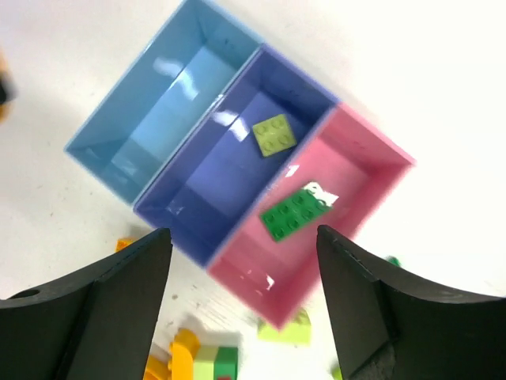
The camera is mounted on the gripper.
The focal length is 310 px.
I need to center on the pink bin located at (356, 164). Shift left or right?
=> The pink bin located at (356, 164)? right.
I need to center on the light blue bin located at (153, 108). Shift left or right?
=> The light blue bin located at (153, 108)? left.
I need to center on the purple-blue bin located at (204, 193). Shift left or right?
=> The purple-blue bin located at (204, 193)? left.
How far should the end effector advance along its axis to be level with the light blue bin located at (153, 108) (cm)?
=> 18.6 cm ahead.
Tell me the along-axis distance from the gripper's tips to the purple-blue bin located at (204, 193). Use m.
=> Looks like 0.118 m.
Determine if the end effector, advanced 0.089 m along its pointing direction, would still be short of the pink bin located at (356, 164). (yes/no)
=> Yes.
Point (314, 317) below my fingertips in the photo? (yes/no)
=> Yes.
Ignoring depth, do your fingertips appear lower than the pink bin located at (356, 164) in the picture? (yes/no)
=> Yes.
